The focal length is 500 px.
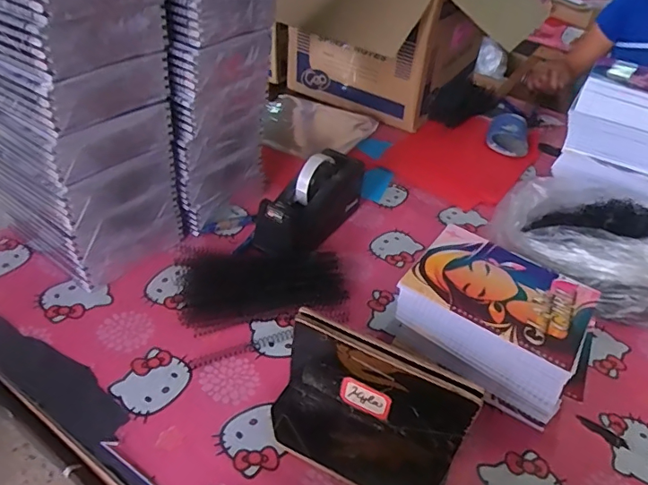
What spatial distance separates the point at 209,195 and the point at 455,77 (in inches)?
31.86

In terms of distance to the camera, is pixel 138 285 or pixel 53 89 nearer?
pixel 53 89

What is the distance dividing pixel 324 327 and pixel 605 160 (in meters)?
0.643

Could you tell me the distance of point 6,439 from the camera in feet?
4.890

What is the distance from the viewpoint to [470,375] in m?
0.598

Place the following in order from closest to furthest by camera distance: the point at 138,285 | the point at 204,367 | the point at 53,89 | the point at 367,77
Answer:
1. the point at 53,89
2. the point at 204,367
3. the point at 138,285
4. the point at 367,77

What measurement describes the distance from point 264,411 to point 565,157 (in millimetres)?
686

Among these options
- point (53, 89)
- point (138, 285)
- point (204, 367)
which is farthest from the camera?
point (138, 285)

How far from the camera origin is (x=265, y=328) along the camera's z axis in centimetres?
65.7

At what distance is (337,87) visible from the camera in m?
1.202

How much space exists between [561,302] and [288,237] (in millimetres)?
371

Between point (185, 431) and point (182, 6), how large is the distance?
0.484m

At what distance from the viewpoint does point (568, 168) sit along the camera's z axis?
34.91 inches

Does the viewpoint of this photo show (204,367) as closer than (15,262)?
Yes

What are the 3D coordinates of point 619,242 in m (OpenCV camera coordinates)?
(0.402, -0.001, 0.668)

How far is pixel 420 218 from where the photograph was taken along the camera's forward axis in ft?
2.896

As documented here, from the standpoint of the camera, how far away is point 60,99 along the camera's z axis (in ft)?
1.750

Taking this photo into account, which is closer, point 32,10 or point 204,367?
point 32,10

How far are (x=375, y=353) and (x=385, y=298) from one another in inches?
9.25

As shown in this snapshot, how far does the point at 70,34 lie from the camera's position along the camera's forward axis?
0.514m

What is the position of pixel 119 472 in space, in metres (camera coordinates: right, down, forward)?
(-0.205, 0.231, 0.516)

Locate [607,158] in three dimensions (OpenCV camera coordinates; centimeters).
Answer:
(49.3, -14.6, 85.4)

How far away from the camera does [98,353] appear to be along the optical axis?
24.22 inches
